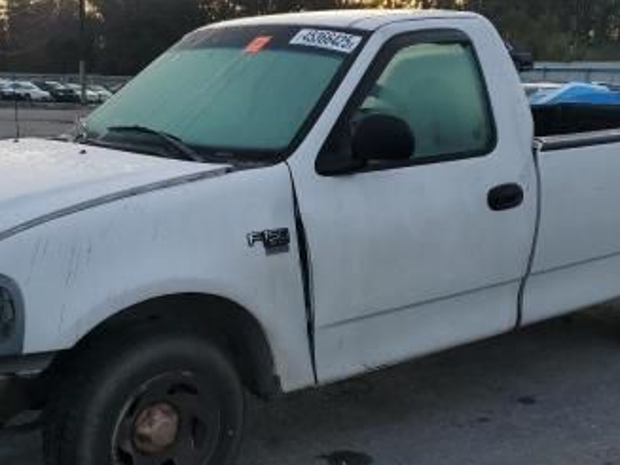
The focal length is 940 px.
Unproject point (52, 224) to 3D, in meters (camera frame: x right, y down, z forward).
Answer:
(-0.86, -0.02, 3.14)

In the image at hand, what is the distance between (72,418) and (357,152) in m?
1.52

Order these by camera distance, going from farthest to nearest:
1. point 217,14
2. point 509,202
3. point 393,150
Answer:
point 217,14, point 509,202, point 393,150

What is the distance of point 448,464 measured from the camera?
4.26 meters

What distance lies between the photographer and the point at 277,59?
431 cm

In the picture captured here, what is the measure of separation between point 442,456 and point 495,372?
1.33 m

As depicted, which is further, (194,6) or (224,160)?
(194,6)

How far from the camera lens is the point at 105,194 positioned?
10.9 feet

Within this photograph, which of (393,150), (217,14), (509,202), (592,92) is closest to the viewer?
(393,150)

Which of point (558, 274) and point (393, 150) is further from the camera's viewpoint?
point (558, 274)

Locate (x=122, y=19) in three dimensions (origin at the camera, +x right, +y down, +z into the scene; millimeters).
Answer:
(-14829, -16680, 75468)

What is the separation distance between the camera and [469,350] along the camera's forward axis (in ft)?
19.6

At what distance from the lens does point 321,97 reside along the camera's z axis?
3.99 meters

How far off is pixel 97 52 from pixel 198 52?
76.8m

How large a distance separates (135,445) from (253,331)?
0.64m

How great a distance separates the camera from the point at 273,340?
373 cm

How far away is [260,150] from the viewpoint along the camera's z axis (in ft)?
12.7

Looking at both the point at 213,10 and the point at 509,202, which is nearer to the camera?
the point at 509,202

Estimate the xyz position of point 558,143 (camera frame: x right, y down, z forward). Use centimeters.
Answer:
(125, -44, 483)

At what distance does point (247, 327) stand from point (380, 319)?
0.67m

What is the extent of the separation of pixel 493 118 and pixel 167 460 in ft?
7.32

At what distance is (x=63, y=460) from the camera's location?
3.28 meters

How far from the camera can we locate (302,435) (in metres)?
4.57
